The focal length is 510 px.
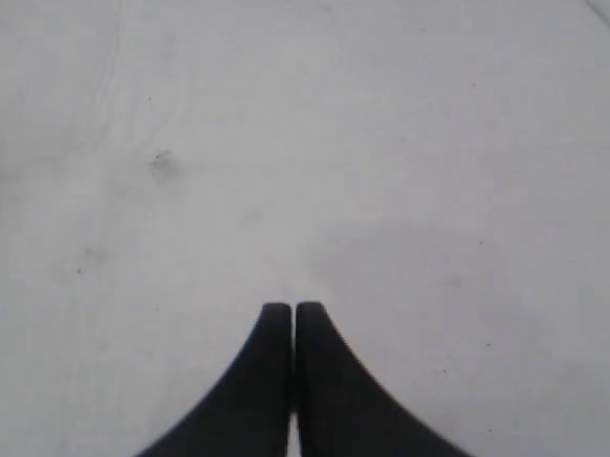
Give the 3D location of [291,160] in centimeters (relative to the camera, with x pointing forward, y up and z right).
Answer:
(29.1, 3.9, -0.7)

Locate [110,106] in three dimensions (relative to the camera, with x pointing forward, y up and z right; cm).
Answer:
(30.2, 7.3, -11.7)

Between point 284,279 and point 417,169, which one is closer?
point 284,279

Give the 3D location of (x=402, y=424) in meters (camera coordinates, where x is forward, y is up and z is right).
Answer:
(0.072, -0.027, 0.013)

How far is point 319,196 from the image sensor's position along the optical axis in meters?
0.28

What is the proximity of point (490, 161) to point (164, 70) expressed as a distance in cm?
21.3

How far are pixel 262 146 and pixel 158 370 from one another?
139mm

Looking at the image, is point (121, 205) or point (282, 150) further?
point (282, 150)

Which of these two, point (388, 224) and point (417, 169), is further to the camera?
point (417, 169)

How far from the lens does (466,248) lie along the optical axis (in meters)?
0.26

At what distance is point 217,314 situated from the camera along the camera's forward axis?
0.23 m

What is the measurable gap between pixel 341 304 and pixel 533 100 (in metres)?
0.21

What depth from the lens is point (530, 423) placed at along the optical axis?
0.21 meters

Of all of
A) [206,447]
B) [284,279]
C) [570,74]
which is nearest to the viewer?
[206,447]

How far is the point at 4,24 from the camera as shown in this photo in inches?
13.44

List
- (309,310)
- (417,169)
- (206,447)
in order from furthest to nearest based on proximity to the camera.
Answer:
(417,169), (309,310), (206,447)

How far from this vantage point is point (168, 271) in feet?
0.78

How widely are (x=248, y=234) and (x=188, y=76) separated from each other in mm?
133

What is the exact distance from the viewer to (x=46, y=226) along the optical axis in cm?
24.6

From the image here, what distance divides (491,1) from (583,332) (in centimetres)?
30.4

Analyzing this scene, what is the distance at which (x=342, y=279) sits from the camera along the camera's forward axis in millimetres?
246

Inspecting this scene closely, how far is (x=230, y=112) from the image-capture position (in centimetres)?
31.0

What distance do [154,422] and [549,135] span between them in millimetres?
282
